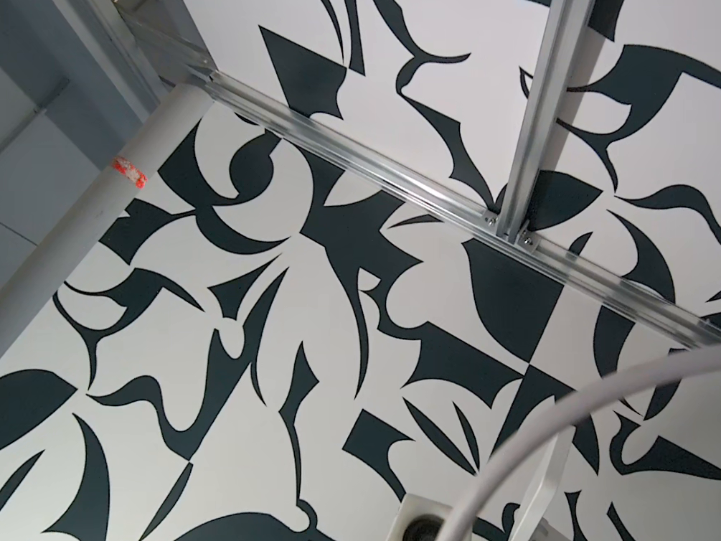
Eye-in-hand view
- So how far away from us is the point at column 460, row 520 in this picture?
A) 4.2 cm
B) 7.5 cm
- B
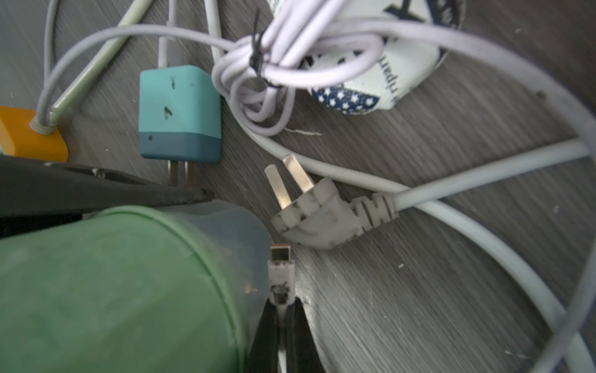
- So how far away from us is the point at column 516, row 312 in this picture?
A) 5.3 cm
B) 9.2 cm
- B
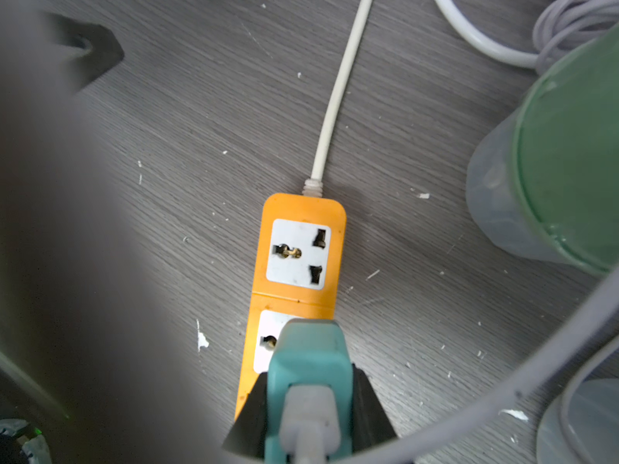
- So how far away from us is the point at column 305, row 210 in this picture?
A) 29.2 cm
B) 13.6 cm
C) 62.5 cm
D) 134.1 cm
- B
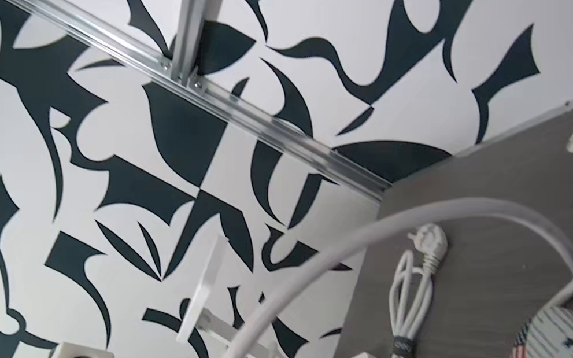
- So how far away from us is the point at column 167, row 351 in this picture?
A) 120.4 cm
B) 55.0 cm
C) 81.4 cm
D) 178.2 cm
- B
